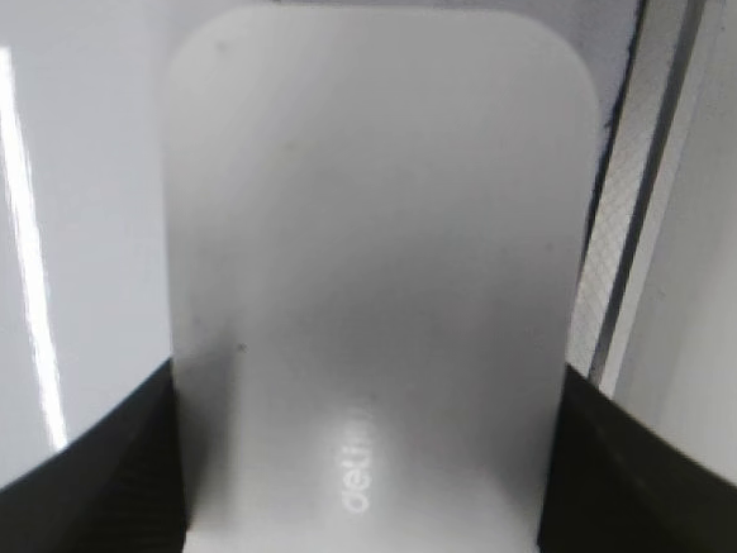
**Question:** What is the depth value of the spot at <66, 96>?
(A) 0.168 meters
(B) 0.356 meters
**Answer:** (A)

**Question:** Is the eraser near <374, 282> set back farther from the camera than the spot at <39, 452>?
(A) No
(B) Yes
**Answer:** (A)

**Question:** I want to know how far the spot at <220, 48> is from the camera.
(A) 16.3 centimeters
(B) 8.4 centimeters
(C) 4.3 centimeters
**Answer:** (B)

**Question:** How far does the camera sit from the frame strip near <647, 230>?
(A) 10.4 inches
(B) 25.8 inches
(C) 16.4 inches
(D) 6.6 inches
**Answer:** (D)

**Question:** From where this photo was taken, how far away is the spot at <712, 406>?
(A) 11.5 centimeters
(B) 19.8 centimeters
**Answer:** (B)

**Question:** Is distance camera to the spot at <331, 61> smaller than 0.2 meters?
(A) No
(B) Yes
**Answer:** (B)

